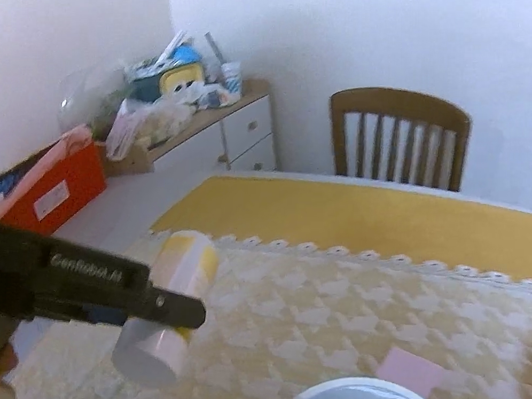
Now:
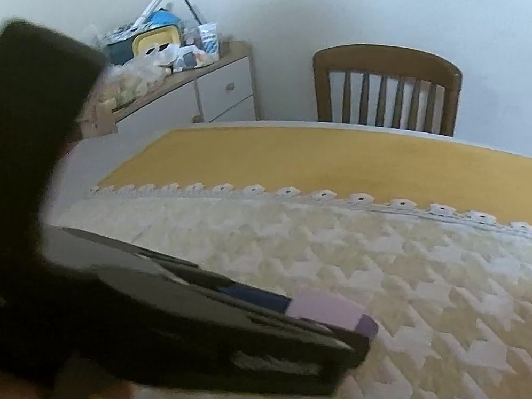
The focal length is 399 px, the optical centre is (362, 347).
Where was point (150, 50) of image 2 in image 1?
[177, 87]
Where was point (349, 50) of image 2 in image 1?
[364, 93]
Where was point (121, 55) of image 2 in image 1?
[148, 90]
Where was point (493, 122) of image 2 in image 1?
[498, 161]
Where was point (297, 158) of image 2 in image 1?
[340, 216]
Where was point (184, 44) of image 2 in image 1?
[207, 81]
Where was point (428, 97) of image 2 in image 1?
[439, 140]
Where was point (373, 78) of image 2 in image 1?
[387, 120]
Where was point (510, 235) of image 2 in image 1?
[521, 292]
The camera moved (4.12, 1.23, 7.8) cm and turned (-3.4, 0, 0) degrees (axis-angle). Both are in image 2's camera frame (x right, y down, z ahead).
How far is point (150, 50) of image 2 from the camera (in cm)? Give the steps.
Same point in image 1: (177, 87)
Lens distortion: too large to triangulate
Depth ≈ 66.8 cm
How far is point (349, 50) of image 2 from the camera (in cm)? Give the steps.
Same point in image 1: (364, 93)
Lens distortion: too large to triangulate
Depth ≈ 83.7 cm
